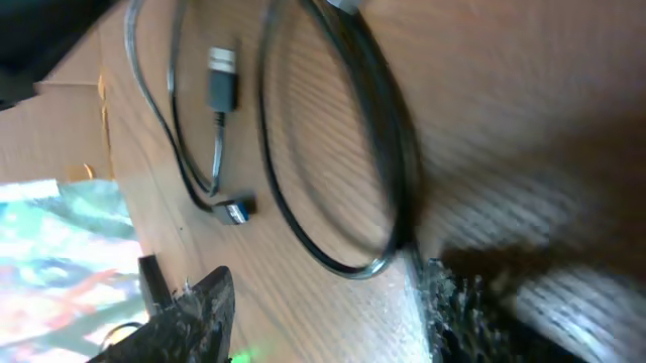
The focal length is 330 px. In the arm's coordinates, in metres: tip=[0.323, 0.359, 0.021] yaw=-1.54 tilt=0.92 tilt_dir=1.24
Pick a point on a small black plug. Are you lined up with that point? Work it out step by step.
Small black plug: pixel (235, 211)
Where the gripper would land if lowered straight down: (382, 275)
Error right in the picture ≈ -0.101 m
Error up in the picture ≈ 0.004 m
Picture right, in the arm's axes = (cos(yaw), sin(yaw)) = (cos(-1.54), sin(-1.54)) = (0.031, -1.000)
Picture up, in the arm's axes = (-sin(yaw), cos(yaw)) = (1.000, 0.031)
Move = error right × picture right + error up × picture up = -0.101 × (0.031, -1.000) + 0.004 × (1.000, 0.031) = (0.001, 0.101) m
Goal = tip + move = (0.323, 0.359) + (0.001, 0.101) = (0.324, 0.460) m
Length of the move = √(0.001² + 0.101²) = 0.101 m
Lined up (within 0.02 m)? 0.101 ≥ 0.02, so no
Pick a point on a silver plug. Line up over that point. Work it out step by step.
Silver plug: pixel (224, 78)
Where the gripper would land if lowered straight down: (382, 275)
Error right in the picture ≈ -0.103 m
Error up in the picture ≈ 0.077 m
Picture right, in the arm's axes = (cos(yaw), sin(yaw)) = (cos(-1.54), sin(-1.54)) = (0.031, -1.000)
Picture up, in the arm's axes = (-sin(yaw), cos(yaw)) = (1.000, 0.031)
Move = error right × picture right + error up × picture up = -0.103 × (0.031, -1.000) + 0.077 × (1.000, 0.031) = (0.074, 0.105) m
Goal = tip + move = (0.323, 0.359) + (0.074, 0.105) = (0.397, 0.464) m
Length of the move = √(0.074² + 0.105²) = 0.128 m
Lined up to begin with (within 0.02 m)? 0.128 ≥ 0.02, so no
